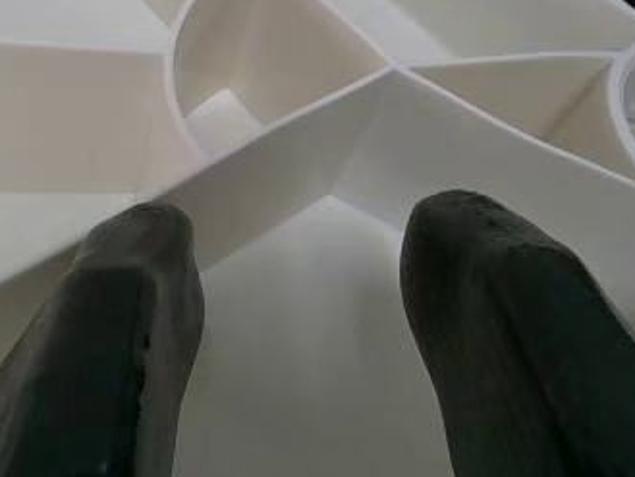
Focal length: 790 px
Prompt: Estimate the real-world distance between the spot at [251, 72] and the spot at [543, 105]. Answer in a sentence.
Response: It's about 58 mm.

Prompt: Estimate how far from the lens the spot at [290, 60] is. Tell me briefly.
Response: Approximately 158 mm.

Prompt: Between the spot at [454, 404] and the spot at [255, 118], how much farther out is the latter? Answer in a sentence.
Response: Depth difference is 73 mm.

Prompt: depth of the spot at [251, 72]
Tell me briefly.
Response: Roughly 162 mm.

